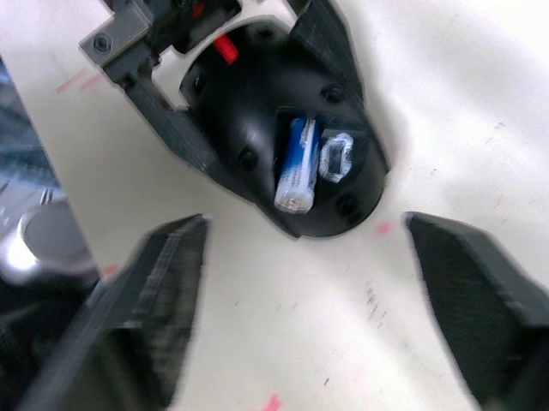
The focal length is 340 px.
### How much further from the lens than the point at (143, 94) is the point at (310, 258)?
Something like 0.024 m.

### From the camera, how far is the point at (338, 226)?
I'd say 0.140 m.

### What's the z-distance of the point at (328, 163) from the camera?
Estimated at 0.131 m.

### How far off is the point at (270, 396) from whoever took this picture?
0.143 m from the camera.

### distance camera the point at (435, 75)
Roughly 0.155 m.

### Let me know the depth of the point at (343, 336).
0.142 m, roughly.

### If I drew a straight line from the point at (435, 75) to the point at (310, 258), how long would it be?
Approximately 0.103 m.

